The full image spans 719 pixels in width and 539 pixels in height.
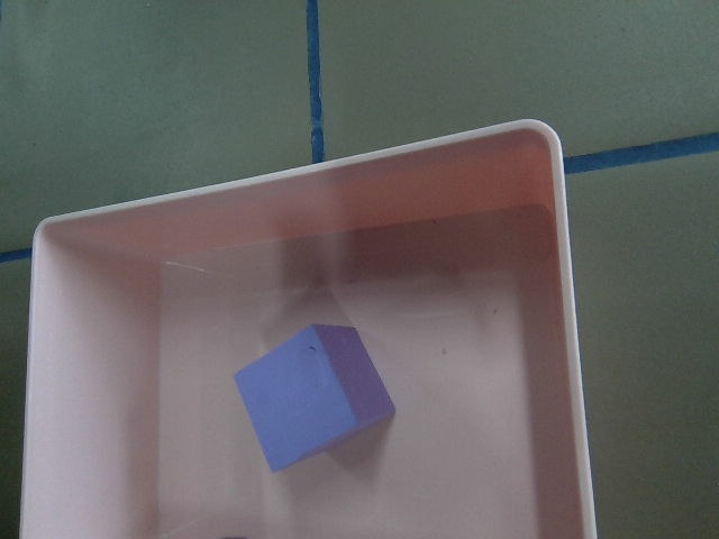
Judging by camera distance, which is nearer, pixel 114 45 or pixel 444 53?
pixel 444 53

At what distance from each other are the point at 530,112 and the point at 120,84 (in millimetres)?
370

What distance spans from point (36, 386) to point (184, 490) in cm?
13.2

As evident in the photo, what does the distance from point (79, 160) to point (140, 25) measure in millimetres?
138

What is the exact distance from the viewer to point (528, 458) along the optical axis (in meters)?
0.293

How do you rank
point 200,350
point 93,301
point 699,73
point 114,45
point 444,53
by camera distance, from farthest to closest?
point 114,45, point 200,350, point 93,301, point 444,53, point 699,73

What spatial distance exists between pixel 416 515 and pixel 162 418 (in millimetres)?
212

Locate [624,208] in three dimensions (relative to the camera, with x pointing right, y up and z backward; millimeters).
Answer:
(147, 33, -290)

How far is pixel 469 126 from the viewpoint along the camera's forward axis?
1.093 ft

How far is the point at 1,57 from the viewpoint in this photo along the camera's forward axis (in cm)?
56.4

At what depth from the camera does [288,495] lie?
35.4 cm

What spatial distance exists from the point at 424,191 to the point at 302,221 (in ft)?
0.299

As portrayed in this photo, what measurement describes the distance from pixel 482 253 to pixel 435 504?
154mm

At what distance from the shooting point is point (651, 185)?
0.286 m

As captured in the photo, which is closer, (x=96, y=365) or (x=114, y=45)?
(x=96, y=365)

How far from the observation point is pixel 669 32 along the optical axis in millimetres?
291

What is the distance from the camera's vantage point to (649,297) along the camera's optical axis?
28.0 centimetres

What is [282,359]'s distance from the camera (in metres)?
0.296

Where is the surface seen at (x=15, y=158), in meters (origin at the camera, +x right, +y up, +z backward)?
(-0.355, 0.112, -0.532)

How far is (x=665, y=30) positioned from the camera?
0.292m

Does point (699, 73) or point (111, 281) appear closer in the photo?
point (699, 73)

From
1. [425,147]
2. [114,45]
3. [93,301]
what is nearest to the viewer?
[425,147]

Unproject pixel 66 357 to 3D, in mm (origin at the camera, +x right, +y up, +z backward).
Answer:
(-199, -61, -351)
